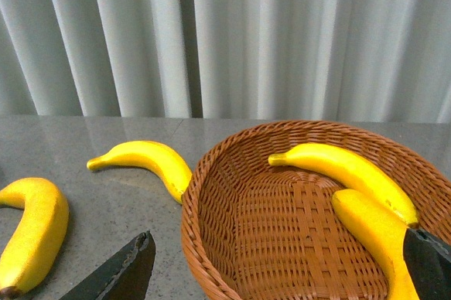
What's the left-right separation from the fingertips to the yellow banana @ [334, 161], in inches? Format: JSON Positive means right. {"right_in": 4}
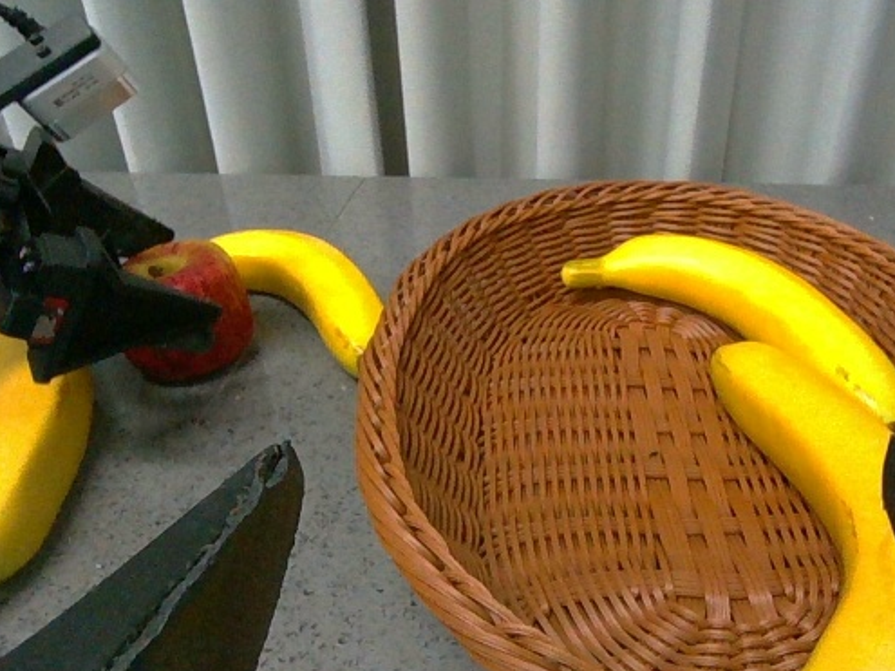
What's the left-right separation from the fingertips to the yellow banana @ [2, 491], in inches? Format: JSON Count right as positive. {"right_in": -8}
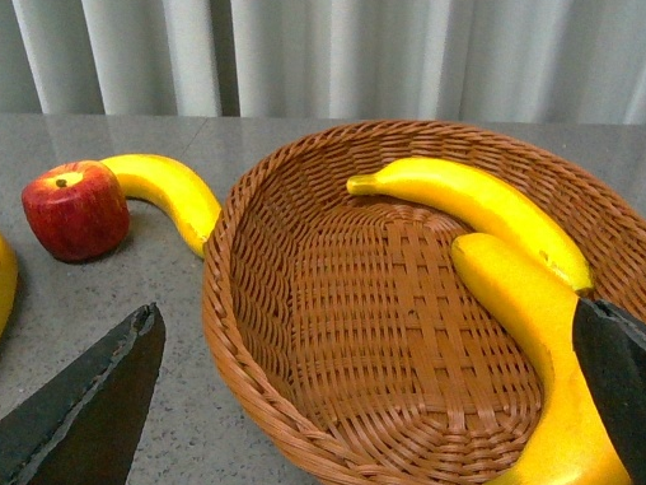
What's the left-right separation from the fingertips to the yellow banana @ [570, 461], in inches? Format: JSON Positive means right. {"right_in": 3}
